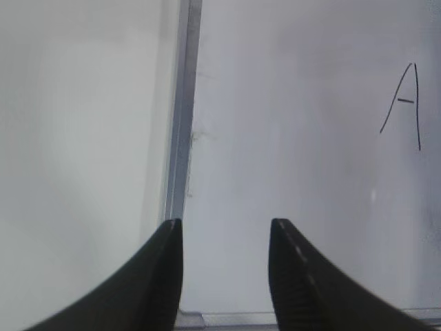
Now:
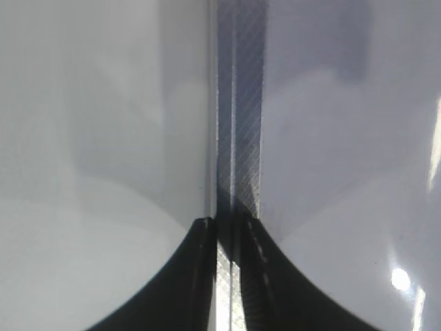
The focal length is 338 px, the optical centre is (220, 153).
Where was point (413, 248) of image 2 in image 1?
[259, 70]
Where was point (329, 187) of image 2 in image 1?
[217, 30]
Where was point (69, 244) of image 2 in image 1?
[92, 31]
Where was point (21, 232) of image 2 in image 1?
[71, 19]
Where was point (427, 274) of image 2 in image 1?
[268, 86]
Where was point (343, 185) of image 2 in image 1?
[224, 30]
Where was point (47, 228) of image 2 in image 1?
[83, 20]
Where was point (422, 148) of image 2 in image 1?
[259, 21]
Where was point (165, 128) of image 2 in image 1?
out of view
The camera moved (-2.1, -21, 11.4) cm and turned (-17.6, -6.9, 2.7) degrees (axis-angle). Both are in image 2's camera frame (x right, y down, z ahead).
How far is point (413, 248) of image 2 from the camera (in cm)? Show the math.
In image 1: (259, 70)
Lens distortion: small
Without the rotation = (259, 70) rotated by (17.6, 6.9, -2.7) degrees = (303, -60)
Shift in y = -60 − 248 = -308 px
Pixels from centre = -60 − 153 = -213 px
Depth = (focal length × move down − pixels from centre × move ahead) ÷ shift = (338 × (-21) − (-213) × 11.4) ÷ (-308) = (-7098 − (-2428.2)) ÷ (-308) = -4669.8 ÷ (-308) = 15.2 cm
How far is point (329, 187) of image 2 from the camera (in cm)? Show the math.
In image 1: (217, 30)
Lens distortion: small
Without the rotation = (217, 30) rotated by (17.6, 6.9, -2.7) degrees = (252, -109)
Shift in y = -109 − 187 = -296 px
Pixels from centre = -109 − 153 = -262 px
Depth = (focal length × move down − pixels from centre × move ahead) ÷ shift = (338 × (-21) − (-262) × 11.4) ÷ (-296) = (-7098 − (-2986.8)) ÷ (-296) = -4111.2 ÷ (-296) = 13.9 cm
